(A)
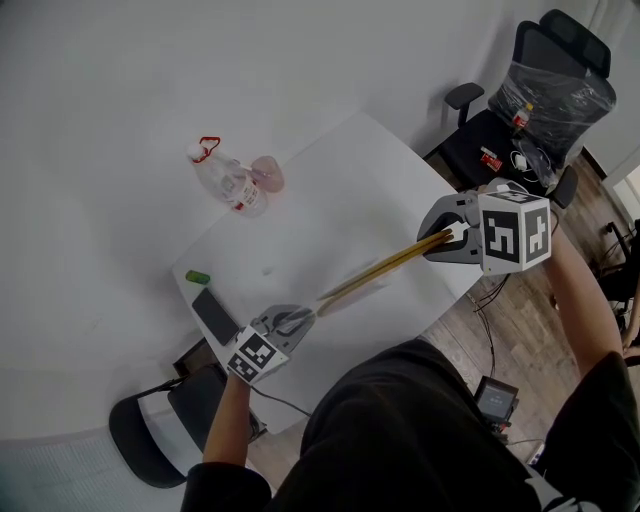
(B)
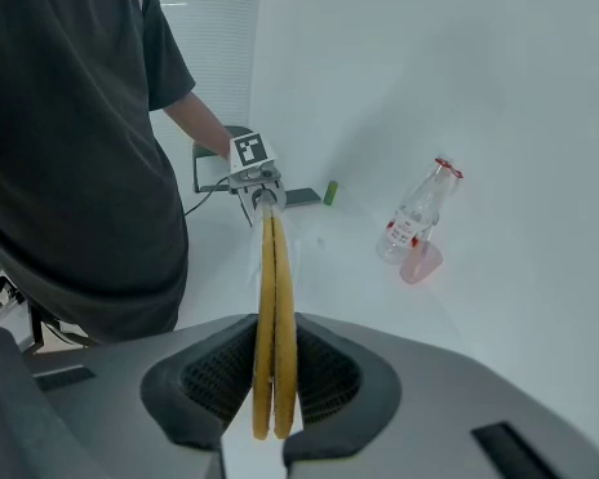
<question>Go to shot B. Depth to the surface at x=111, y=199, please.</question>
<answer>Roughly 0.145 meters.</answer>
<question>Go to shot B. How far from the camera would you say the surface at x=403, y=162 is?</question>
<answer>Roughly 0.483 meters.</answer>
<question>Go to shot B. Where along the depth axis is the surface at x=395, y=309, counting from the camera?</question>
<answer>Roughly 0.425 meters.</answer>
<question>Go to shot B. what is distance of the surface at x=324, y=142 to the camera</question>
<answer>Roughly 0.766 meters.</answer>
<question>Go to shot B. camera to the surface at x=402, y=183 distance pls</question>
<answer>Roughly 0.505 meters.</answer>
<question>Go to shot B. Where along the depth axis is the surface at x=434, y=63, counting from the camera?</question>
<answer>Roughly 0.311 meters.</answer>
